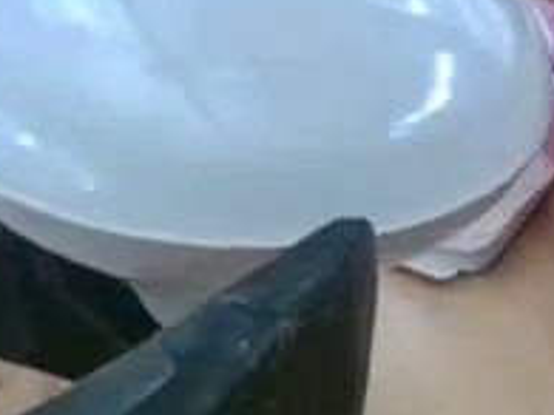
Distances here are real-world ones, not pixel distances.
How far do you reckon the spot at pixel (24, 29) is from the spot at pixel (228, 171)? 3.7 centimeters
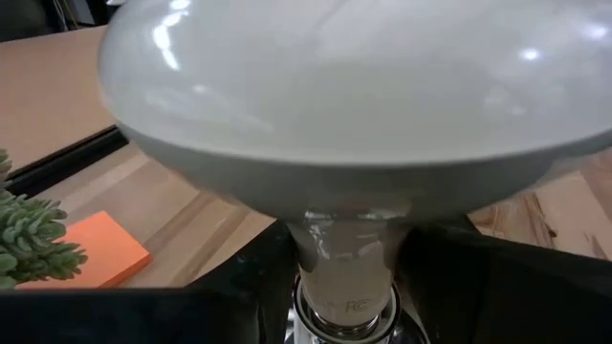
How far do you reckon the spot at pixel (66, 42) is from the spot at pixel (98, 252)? 81.9 centimeters
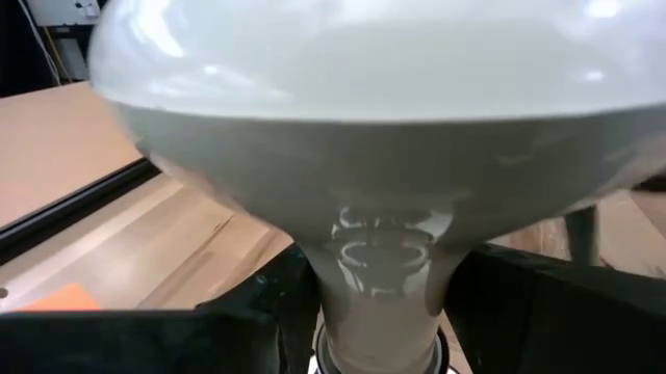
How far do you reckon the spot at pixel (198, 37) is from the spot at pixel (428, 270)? 5.8 centimeters
